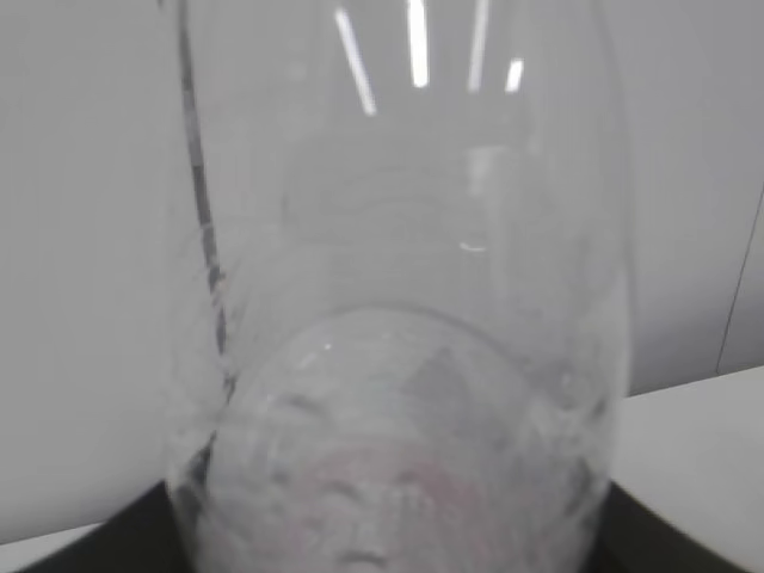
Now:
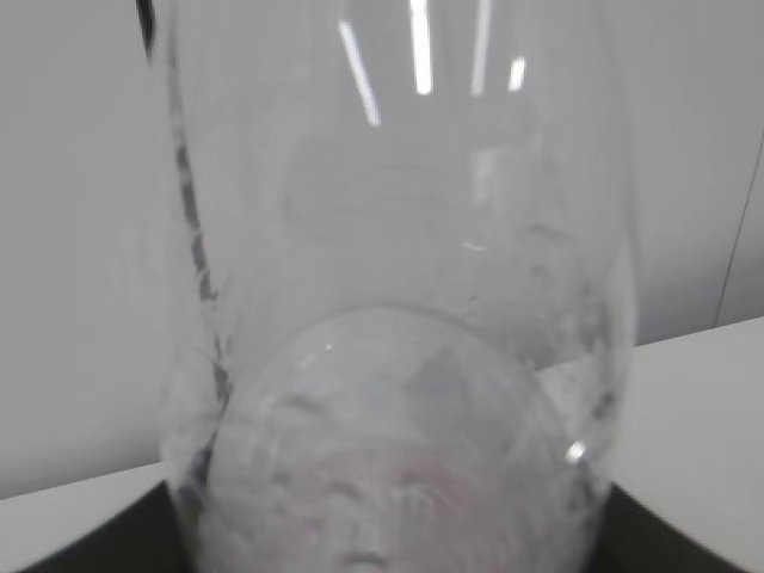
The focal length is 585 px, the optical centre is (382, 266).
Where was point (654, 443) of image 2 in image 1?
[653, 497]
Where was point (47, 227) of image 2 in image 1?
[73, 285]
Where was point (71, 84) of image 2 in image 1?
[101, 156]
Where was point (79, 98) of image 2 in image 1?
[108, 168]
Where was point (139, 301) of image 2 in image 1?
[156, 353]
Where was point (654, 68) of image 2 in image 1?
[653, 132]
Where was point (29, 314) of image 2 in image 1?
[52, 366]
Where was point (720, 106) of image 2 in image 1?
[718, 166]
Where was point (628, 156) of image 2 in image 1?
[628, 214]
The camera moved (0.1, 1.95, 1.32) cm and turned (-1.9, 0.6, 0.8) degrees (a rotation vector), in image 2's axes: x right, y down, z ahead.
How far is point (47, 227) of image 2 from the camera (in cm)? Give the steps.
In image 1: (73, 285)
Lens distortion: small
Corrected for the turn = (73, 285) rotated by (1.9, -0.6, -0.8) degrees = (65, 270)
Shift in y = 270 - 227 = 43 px
Pixels from centre = 270 - 266 = 4 px
Depth = (focal length * move down - pixels from centre * move ahead) / shift = (585 * 1.95 - 4 * 1.32) / 43 = (1140.75 - 5.28) / 43 = 1135.47 / 43 = 26.4 cm
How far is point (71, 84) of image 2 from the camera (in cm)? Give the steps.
In image 1: (101, 156)
Lens distortion: small
Corrected for the turn = (101, 156) rotated by (1.9, -0.6, -0.8) degrees = (90, 139)
Shift in y = 139 - 84 = 55 px
Pixels from centre = 139 - 266 = -127 px
Depth = (focal length * move down - pixels from centre * move ahead) / shift = (585 * 1.95 - (-127) * 1.32) / 55 = (1140.75 - (-167.64)) / 55 = 1308.39 / 55 = 23.8 cm
